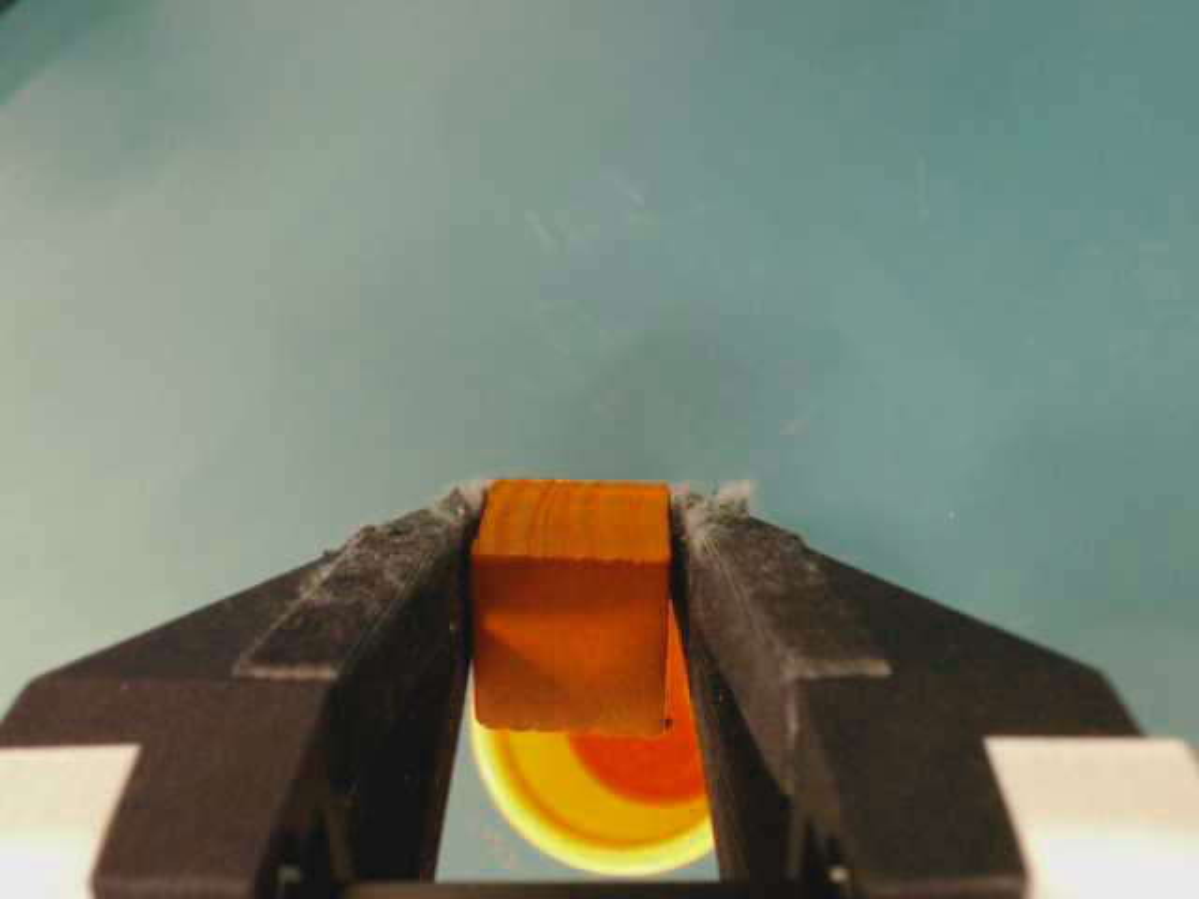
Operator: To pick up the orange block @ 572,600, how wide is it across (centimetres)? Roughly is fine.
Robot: 2 centimetres.
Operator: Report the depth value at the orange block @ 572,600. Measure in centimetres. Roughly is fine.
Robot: 13 centimetres.
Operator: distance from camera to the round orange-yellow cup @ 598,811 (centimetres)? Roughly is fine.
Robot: 23 centimetres.
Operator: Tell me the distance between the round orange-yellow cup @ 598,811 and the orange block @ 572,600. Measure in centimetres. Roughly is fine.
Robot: 11 centimetres.
